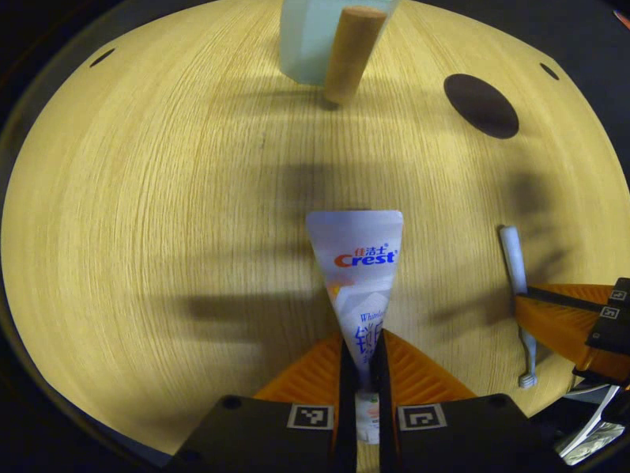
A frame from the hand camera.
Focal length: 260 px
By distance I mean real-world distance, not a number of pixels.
From the spot at pixel (300, 413) to the spot at pixel (336, 356) it is two inches.
In this photo, of the spot at pixel (336, 356) and the spot at pixel (310, 410), the one closer to the camera is the spot at pixel (310, 410).
The spot at pixel (300, 413) is at a depth of two inches.
Seen from the camera, the spot at pixel (266, 410) lies at a depth of two inches.
